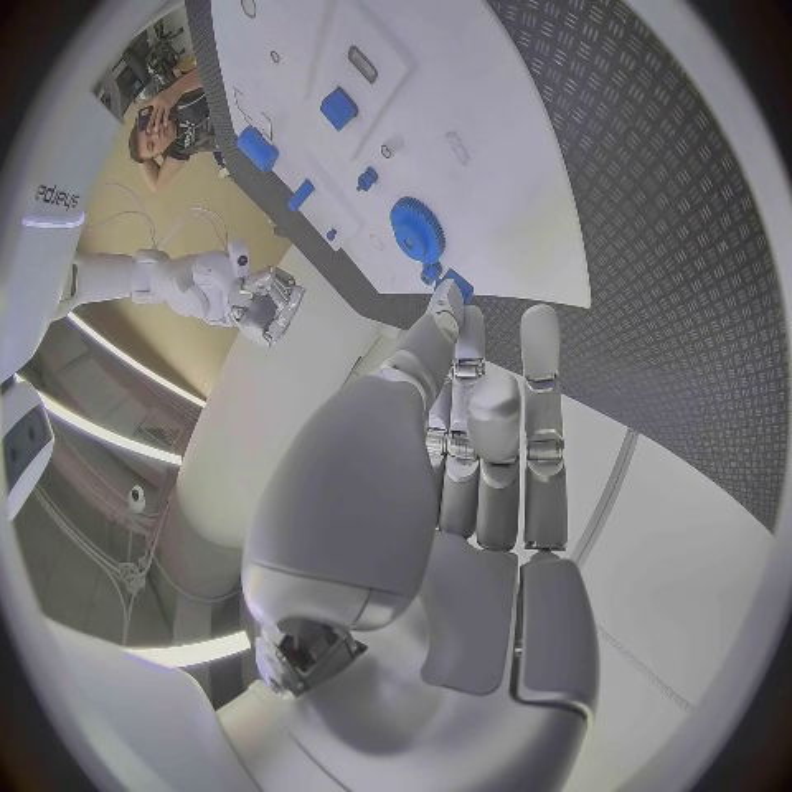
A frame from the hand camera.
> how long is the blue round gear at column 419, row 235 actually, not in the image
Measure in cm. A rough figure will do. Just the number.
6
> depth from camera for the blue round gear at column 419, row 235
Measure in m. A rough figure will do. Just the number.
0.18
